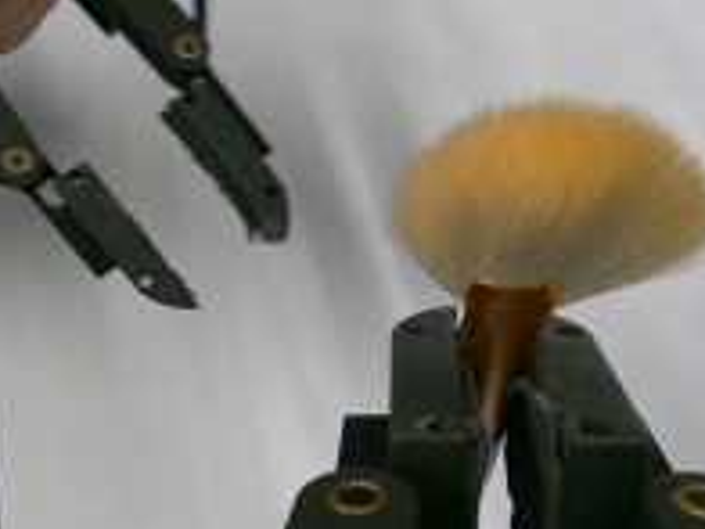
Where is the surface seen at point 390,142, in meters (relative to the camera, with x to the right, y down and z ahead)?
(0.016, -0.048, 0.314)

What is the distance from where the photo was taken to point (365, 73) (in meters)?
0.33

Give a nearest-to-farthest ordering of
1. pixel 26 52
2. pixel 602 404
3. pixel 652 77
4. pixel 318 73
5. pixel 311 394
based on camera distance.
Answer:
pixel 602 404
pixel 311 394
pixel 652 77
pixel 318 73
pixel 26 52

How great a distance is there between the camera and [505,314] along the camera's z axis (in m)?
0.09

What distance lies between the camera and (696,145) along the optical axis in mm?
282

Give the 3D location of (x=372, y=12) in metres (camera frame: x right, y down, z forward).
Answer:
(0.010, -0.110, 0.351)

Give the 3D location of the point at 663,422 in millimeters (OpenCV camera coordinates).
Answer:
(97, 49, 234)

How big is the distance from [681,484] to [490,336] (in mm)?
31

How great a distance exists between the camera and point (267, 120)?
33.3 centimetres

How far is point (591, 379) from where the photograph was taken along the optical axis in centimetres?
8.8

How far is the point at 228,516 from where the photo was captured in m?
0.25

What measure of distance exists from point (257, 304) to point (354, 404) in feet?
0.18

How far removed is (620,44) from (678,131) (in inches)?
1.92

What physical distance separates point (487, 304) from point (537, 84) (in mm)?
237

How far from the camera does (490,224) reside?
95mm

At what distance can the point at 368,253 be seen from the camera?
0.29m

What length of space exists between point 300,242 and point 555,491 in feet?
0.75

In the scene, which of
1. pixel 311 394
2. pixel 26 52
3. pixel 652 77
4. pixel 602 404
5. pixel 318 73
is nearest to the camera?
pixel 602 404

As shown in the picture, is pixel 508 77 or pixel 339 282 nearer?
pixel 339 282

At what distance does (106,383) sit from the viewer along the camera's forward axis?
288 mm

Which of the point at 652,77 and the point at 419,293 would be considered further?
the point at 652,77

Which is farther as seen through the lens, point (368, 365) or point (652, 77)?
point (652, 77)

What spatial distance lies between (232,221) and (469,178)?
22.1 cm
